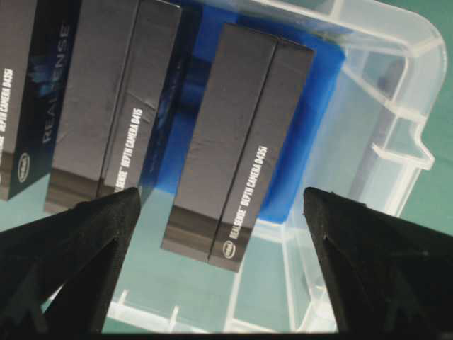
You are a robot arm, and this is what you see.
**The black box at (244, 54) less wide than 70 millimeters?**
yes

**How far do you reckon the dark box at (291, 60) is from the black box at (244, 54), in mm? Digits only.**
27

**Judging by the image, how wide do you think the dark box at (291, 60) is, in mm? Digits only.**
21

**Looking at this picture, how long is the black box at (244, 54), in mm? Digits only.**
143

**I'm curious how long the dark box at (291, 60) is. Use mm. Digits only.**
143

